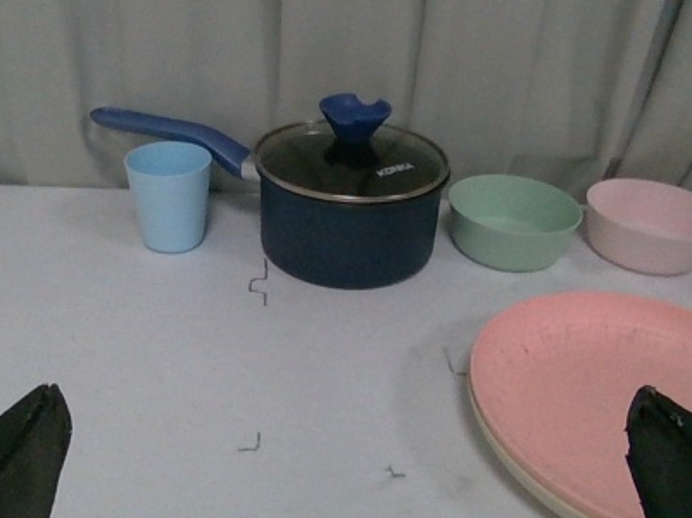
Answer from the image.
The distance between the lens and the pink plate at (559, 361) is 0.498 meters.
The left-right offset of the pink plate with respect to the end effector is 0.201 meters right.
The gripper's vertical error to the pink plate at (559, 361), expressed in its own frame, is 0.252 meters down.
